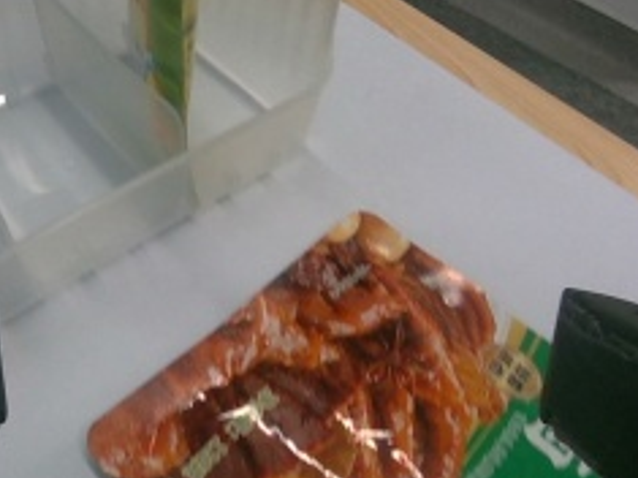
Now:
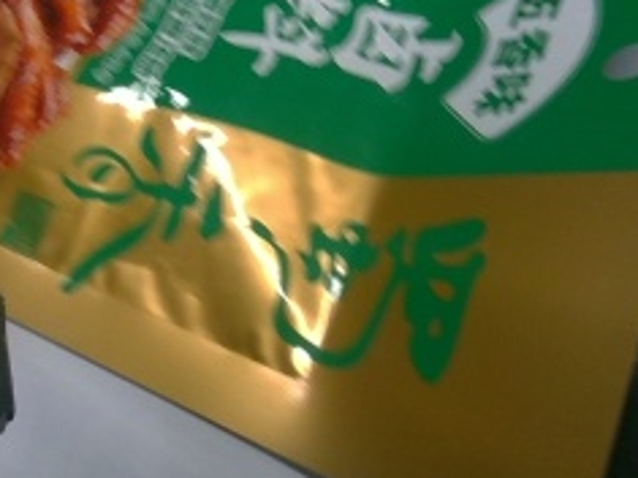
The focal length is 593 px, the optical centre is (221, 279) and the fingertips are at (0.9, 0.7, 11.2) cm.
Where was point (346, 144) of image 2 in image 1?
out of view
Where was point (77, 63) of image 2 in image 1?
out of view
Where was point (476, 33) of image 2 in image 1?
out of view
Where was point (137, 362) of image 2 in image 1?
out of view
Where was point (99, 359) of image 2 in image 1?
out of view
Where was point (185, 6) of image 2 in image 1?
out of view
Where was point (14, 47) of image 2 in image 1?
[352, 458]
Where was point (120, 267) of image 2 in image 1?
out of view
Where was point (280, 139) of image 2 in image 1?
out of view
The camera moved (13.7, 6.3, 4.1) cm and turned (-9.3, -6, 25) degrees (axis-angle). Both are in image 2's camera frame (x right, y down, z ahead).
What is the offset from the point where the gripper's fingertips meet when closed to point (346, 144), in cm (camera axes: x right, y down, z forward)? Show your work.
Same point in image 1: out of view, so can't triangulate
Depth ≈ 12.4 cm
Right of the camera = (x - centre x) × depth / focal length = (346 - 221) × 12.4 / 593 = 2.6 cm
Down from the camera = (y - centre y) × depth / focal length = (144 - 279) × 12.4 / 593 = -2.8 cm
From the fingertips = (right, down, depth) - fingertips = (2.6, -2.8, 12.4) - (0.9, 0.7, 11.2) = (1.7, -3.5, 1.2) cm
Between the fingers? no
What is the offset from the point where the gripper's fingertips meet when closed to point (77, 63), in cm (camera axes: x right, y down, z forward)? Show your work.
Same point in image 1: out of view, so can't triangulate
Depth ≈ 15.2 cm
Right of the camera = (x - centre x) × depth / focal length = (77 - 221) × 15.2 / 593 = -3.7 cm
Down from the camera = (y - centre y) × depth / focal length = (63 - 279) × 15.2 / 593 = -5.5 cm
From the fingertips = (right, down, depth) - fingertips = (-3.7, -5.5, 15.2) - (0.9, 0.7, 11.2) = (-4.6, -6.2, 4.0) cm
Between the fingers? no
